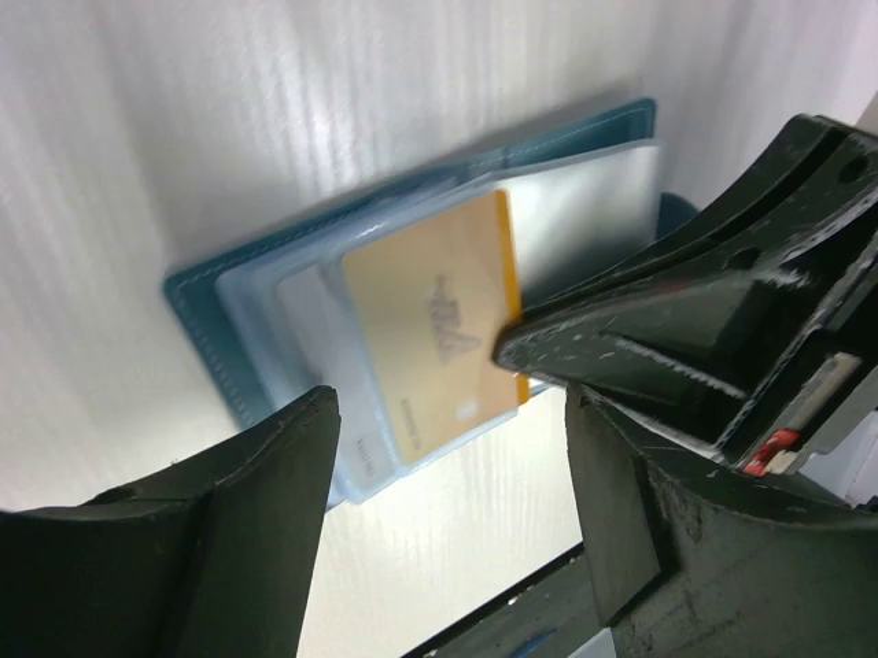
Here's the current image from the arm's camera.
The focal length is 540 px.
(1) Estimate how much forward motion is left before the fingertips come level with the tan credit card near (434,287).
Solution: Approx. 2.9 cm.
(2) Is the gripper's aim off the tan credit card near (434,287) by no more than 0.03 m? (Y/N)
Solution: Y.
